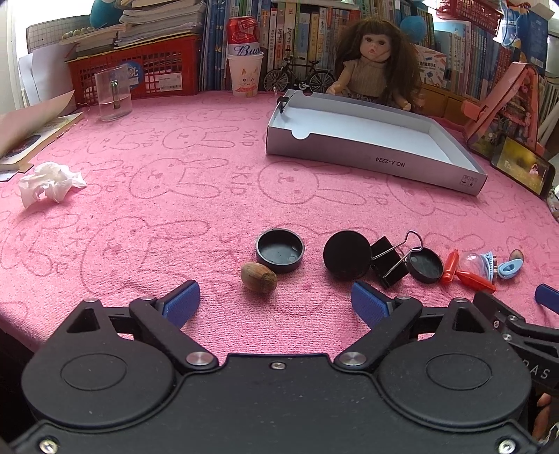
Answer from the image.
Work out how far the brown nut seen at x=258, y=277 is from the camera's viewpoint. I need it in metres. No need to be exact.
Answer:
approx. 0.15 m
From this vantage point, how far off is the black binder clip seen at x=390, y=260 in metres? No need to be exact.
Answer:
approx. 0.17 m
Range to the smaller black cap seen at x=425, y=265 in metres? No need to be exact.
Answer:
approx. 0.19 m
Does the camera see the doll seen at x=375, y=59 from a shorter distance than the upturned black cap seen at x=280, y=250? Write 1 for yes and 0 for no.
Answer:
0
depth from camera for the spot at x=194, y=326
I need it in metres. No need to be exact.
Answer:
approx. 0.14 m
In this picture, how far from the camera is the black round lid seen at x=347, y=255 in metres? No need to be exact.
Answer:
approx. 0.17 m
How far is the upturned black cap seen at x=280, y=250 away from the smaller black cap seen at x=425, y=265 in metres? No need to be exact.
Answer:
approx. 0.12 m
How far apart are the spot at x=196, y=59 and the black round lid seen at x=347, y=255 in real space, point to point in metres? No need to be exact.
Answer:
approx. 0.57 m
